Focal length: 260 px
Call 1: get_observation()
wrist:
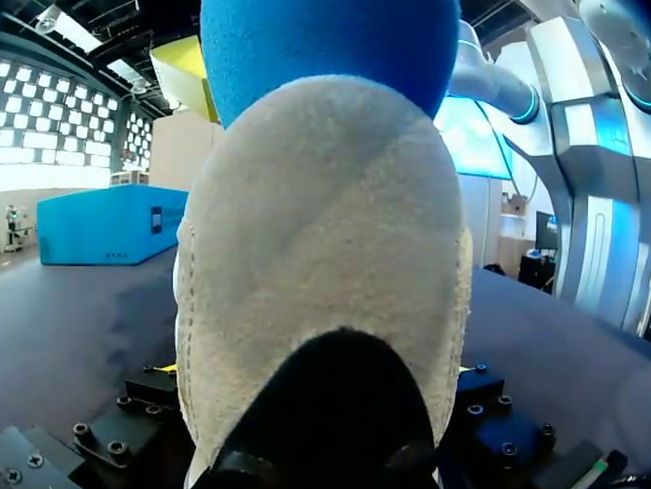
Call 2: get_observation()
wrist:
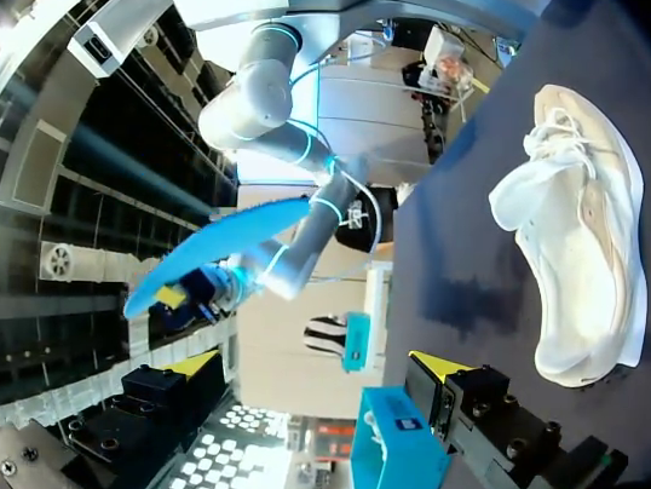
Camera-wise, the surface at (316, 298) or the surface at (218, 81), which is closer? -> the surface at (316, 298)
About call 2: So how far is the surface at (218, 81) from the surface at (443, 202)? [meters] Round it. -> about 6.86 m
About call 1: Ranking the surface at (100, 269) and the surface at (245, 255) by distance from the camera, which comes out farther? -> the surface at (100, 269)
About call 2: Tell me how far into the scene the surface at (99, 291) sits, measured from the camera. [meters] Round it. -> about 2.99 m
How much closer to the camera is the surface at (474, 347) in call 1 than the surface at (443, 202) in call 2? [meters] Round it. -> 0.42 m
